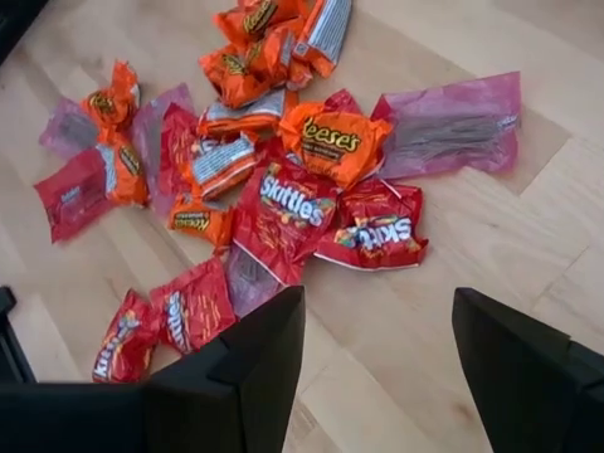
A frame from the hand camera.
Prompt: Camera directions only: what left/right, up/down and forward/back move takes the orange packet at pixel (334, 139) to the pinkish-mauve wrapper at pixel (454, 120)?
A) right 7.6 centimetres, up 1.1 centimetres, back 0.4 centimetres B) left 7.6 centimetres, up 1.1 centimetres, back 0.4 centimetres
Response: A) right 7.6 centimetres, up 1.1 centimetres, back 0.4 centimetres

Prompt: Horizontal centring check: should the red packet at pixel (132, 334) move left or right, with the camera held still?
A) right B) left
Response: A) right

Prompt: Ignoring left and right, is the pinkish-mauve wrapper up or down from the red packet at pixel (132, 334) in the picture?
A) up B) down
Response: A) up

